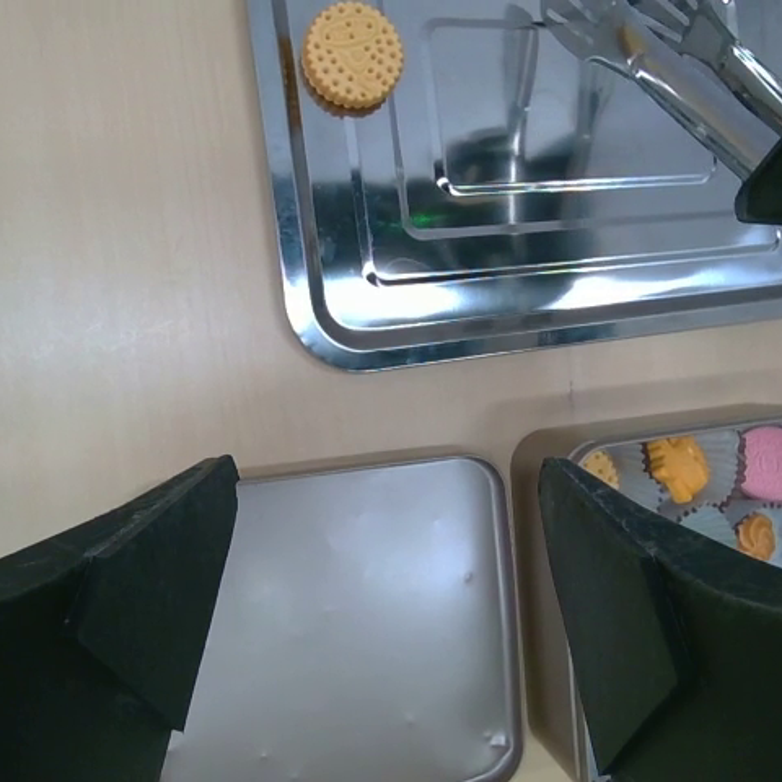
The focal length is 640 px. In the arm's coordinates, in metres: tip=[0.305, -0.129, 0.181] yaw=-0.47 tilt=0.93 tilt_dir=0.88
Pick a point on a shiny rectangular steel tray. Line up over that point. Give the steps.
Shiny rectangular steel tray: at (517, 204)
Going straight down, the gripper lands at: (301, 437)
Gap right in the image ≈ 0.114 m
Gap up in the image ≈ 0.122 m
Image right, in the arm's axes = (cos(yaw), sin(yaw)) = (cos(-0.47), sin(-0.47)) = (0.892, -0.453)
Image up, in the arm's axes = (-sin(yaw), cos(yaw)) = (0.453, 0.892)
Move = gap right × image right + gap up × image up = 0.114 × (0.892, -0.453) + 0.122 × (0.453, 0.892) = (0.157, 0.057) m
Target = tip + move = (0.305, -0.129) + (0.157, 0.057) = (0.462, -0.072) m
Length of the move = √(0.157² + 0.057²) = 0.167 m
Lined up already (within 0.02 m)? 0.167 ≥ 0.02, so no
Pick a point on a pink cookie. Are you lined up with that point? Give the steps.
Pink cookie: at (777, 460)
Going straight down, the gripper lands at: (301, 437)
Gap right in the image ≈ 0.270 m
Gap up in the image ≈ -0.018 m
Image right, in the arm's axes = (cos(yaw), sin(yaw)) = (cos(-0.47), sin(-0.47)) = (0.892, -0.453)
Image up, in the arm's axes = (-sin(yaw), cos(yaw)) = (0.453, 0.892)
Move = gap right × image right + gap up × image up = 0.270 × (0.892, -0.453) + (-0.018) × (0.453, 0.892) = (0.233, -0.138) m
Target = tip + move = (0.305, -0.129) + (0.233, -0.138) = (0.538, -0.267) m
Length of the move = √(0.233² + (-0.138)²) = 0.271 m
Lined up (within 0.02 m)? 0.271 ≥ 0.02, so no
